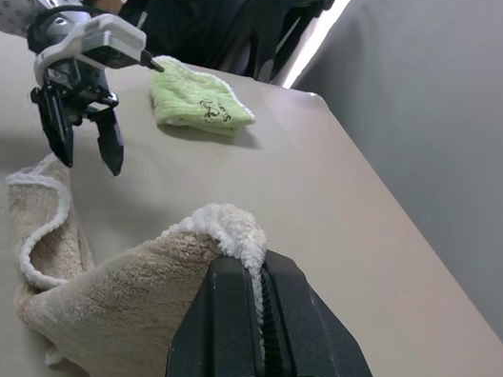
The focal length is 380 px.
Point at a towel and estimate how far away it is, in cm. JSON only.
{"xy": [189, 98], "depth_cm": 58.9}
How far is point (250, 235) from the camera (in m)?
0.091
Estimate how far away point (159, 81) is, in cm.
59.2
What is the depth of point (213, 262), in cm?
8.5
